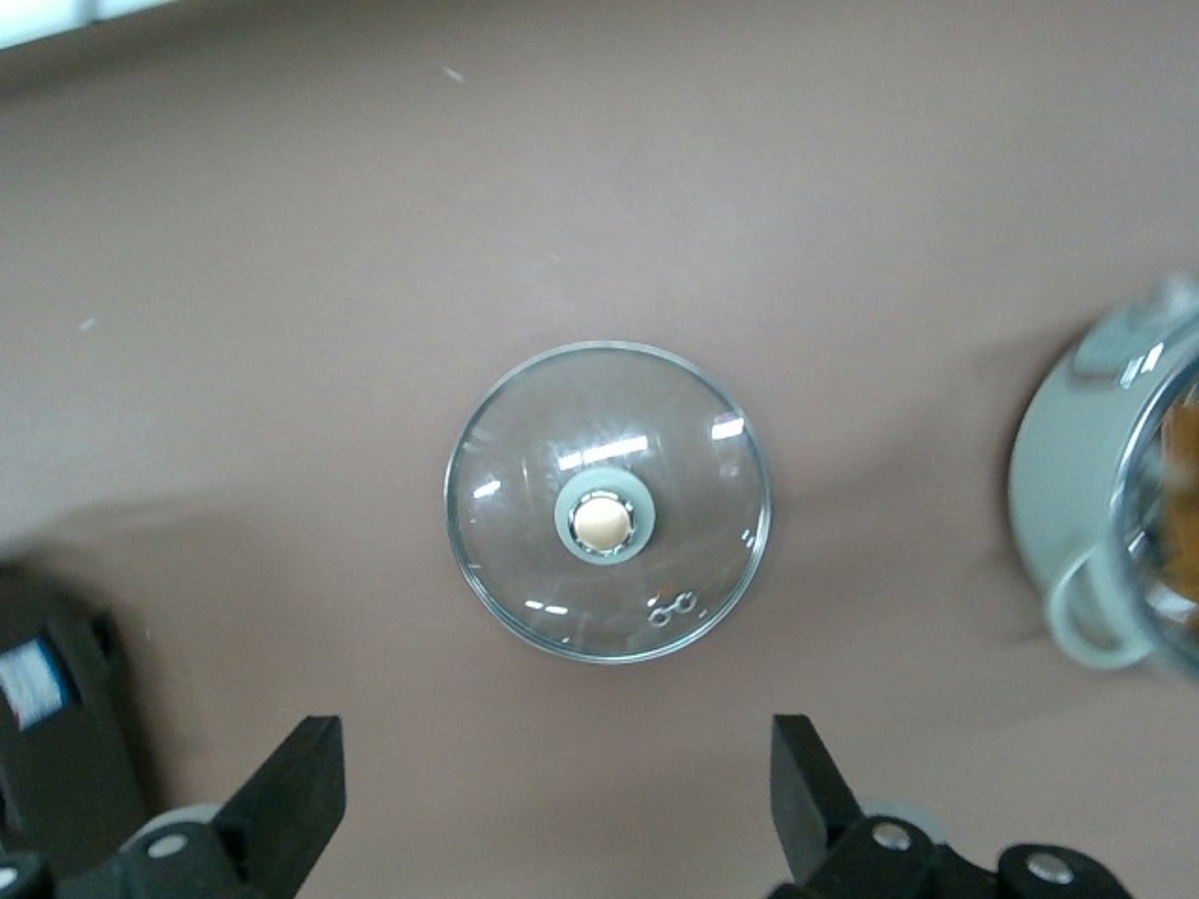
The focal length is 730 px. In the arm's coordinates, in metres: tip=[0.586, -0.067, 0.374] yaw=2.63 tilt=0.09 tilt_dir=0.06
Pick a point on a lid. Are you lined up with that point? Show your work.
Lid: pixel (609, 482)
Where the gripper would land: (627, 479)
Offset right in the image ≈ -0.012 m
Offset up in the image ≈ -0.002 m
Image right, in the arm's axes = (cos(yaw), sin(yaw)) = (cos(2.63), sin(2.63)) = (-0.872, 0.490)
Image up, in the arm's axes = (-sin(yaw), cos(yaw)) = (-0.490, -0.872)
Move = offset right × image right + offset up × image up = -0.012 × (-0.872, 0.490) + (-0.002) × (-0.490, -0.872) = (0.011, -0.004) m
Goal = tip + move = (0.586, -0.067) + (0.011, -0.004) = (0.597, -0.071) m
Distance to move = √(0.011² + (-0.004)²) = 0.012 m
Lined up (within 0.02 m)? 0.012 < 0.02, so yes
